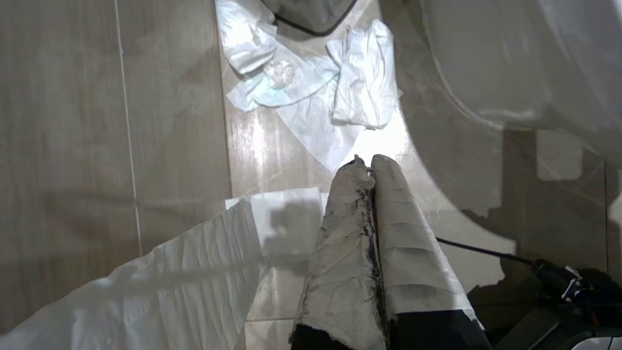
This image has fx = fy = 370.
1. camera to pixel [74, 229] longer than camera to pixel [117, 242]? Reply YES or NO.
NO.
2. What's nearer the camera in this picture, pixel [4, 175] or pixel [60, 23]?
Pixel [4, 175].
3. Tell me if pixel [35, 182] is beyond 60cm from the camera. Reply YES or NO.
NO.
4. Please report the distance between the lens and pixel [502, 208]. Roughly is fine.
60cm.
5. What distance separates pixel [97, 112] from the camera? Roughly is fine.
32cm.
